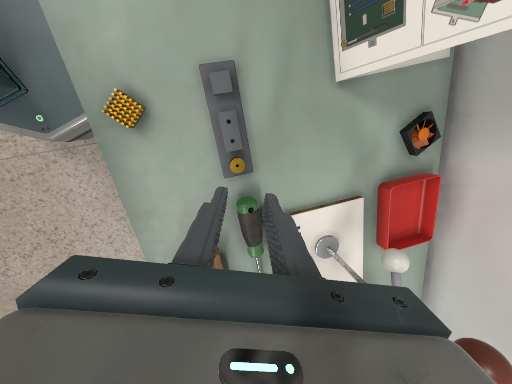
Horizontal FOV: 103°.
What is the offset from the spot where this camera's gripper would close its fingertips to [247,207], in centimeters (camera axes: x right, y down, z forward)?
(-0.1, 1.2, 7.5)

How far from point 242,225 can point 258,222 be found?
0.078 ft

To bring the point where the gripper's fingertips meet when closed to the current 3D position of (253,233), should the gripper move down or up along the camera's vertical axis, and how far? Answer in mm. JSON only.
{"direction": "down", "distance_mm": 52}

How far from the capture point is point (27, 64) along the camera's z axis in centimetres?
61.7

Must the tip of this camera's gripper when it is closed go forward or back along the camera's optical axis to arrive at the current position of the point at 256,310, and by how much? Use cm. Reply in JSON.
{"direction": "back", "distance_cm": 14.7}

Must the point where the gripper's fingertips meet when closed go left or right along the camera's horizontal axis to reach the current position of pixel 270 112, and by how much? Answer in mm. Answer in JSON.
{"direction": "right", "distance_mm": 31}

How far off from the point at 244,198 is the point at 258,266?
12.5 cm

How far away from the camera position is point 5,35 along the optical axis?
1.932ft

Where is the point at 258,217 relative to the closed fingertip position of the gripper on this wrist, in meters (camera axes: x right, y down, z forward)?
(0.014, 0.028, 0.088)

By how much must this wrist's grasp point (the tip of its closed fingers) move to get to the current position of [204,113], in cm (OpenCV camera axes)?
(-5.7, -11.2, 5.8)

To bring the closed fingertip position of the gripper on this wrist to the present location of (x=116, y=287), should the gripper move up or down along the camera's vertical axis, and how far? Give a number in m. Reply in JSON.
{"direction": "down", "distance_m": 0.019}

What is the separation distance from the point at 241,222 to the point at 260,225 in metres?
0.030

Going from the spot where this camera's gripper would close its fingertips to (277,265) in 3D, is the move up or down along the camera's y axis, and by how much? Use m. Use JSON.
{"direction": "down", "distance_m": 0.033}

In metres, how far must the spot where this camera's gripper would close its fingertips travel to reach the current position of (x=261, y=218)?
0.127

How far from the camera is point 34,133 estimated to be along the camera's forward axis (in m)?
0.670

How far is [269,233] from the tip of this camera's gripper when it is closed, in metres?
0.062

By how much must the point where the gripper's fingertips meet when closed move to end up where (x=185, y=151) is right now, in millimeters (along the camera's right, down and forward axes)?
(-85, -64, 67)

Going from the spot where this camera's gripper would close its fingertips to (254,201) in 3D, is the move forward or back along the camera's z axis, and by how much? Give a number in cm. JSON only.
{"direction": "forward", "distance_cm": 8.0}

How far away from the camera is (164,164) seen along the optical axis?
274 millimetres

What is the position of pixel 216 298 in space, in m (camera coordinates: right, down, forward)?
(-0.012, 0.033, 0.063)
